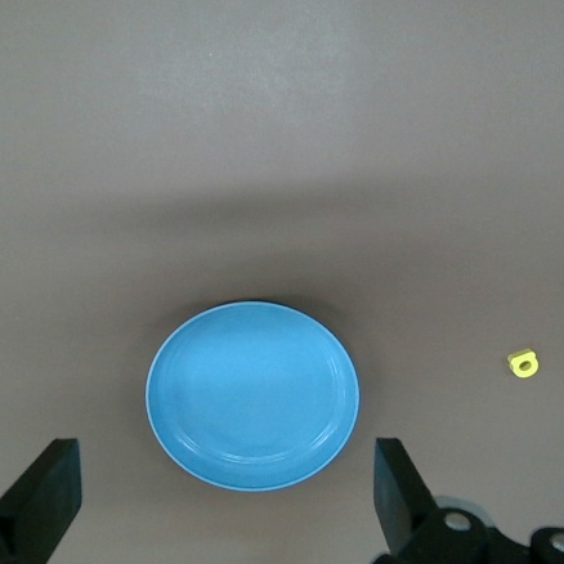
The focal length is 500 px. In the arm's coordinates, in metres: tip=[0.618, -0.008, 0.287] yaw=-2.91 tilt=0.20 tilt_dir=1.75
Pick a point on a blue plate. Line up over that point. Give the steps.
Blue plate: at (254, 389)
Spot straight below the gripper: (251, 235)
Error right in the picture: about -0.001 m
Error up in the picture: about -0.150 m
Picture right, in the arm's axes = (cos(yaw), sin(yaw)) = (cos(-2.91), sin(-2.91)) = (-0.973, -0.230)
Picture up, in the arm's axes = (-sin(yaw), cos(yaw)) = (0.230, -0.973)
Move = error right * picture right + error up * picture up = -0.001 * (-0.973, -0.230) + (-0.150) * (0.230, -0.973) = (-0.034, 0.146) m
Target = tip + move = (0.618, -0.008) + (-0.034, 0.146) = (0.584, 0.138) m
Length of the move = sqrt((-0.034)^2 + 0.146^2) = 0.150 m
Lined up before the move (within 0.02 m)? 0.150 >= 0.02, so no
